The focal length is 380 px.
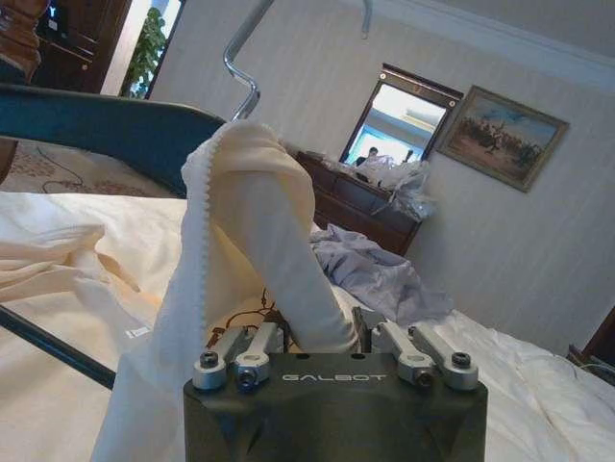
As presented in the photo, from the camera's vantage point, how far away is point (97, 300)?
454 mm

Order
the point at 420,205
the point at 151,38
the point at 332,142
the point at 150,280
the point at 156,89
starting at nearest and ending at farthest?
the point at 150,280
the point at 420,205
the point at 332,142
the point at 156,89
the point at 151,38

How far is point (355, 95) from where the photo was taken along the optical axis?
3.513 metres

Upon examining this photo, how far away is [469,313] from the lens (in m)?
3.266

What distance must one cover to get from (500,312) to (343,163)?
1889 millimetres

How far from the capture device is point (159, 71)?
4.218 m

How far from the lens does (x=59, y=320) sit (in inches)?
15.46

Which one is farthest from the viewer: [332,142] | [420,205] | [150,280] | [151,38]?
[151,38]

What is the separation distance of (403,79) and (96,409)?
350.1 cm

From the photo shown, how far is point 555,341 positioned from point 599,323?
33.6 centimetres

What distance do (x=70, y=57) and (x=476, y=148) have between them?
342.2 centimetres

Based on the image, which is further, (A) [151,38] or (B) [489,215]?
(A) [151,38]

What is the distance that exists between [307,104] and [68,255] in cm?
344.0

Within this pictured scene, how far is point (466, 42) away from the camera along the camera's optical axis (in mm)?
3186

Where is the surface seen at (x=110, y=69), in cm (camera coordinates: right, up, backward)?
(-240.7, 205.6, -467.9)

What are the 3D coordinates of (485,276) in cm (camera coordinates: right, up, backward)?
(156.9, -36.8, -321.5)

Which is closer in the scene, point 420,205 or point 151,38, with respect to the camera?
point 420,205

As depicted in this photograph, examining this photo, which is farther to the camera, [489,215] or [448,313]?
[489,215]

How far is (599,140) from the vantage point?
114.47 inches

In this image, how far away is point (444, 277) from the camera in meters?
3.327

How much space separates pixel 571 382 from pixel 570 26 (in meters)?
2.832

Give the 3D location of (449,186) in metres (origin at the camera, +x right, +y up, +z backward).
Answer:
(1.278, 0.415, -3.280)

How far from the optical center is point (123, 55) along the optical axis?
4.748 metres
